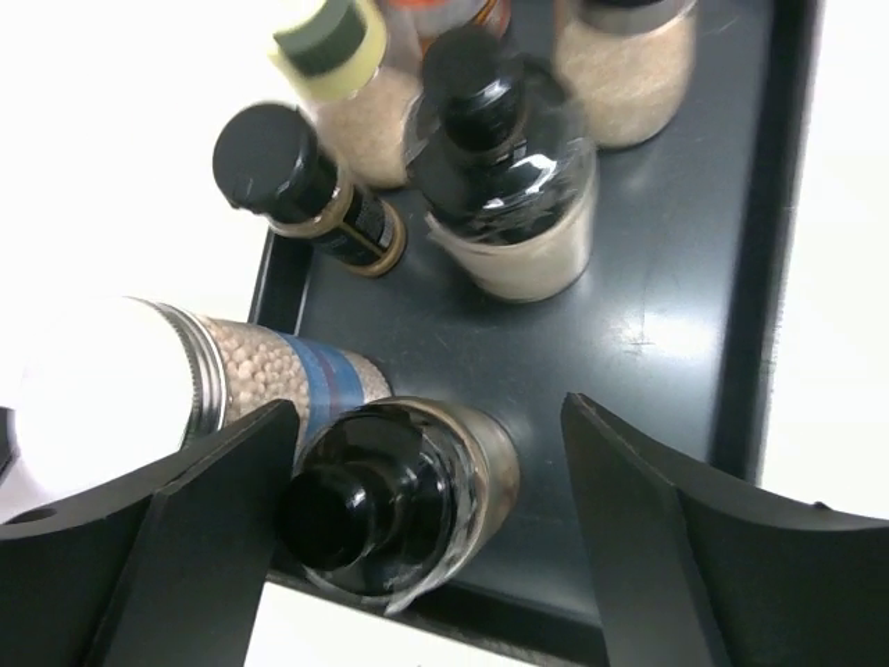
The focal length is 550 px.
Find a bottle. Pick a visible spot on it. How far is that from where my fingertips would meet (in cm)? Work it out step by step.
Where the fingertips would meet: at (428, 409), depth ≈ 14.9 cm
Bottle: at (497, 145), depth ≈ 15.2 cm
Forward = object depth − fingertip depth = 15.2 − 14.9 = 0.3 cm
Right of the fingertips ≈ 1.9 cm
Down from the fingertips ≈ -7.3 cm
Straight-line distance = √(forward² + right² + down²) = √(0.3² + 1.9² + (-7.3)²) = 7.5 cm
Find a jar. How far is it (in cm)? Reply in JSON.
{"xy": [625, 52], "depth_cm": 20.1}
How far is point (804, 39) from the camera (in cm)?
23.2
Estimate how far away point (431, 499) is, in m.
0.135
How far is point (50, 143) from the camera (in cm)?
35.8
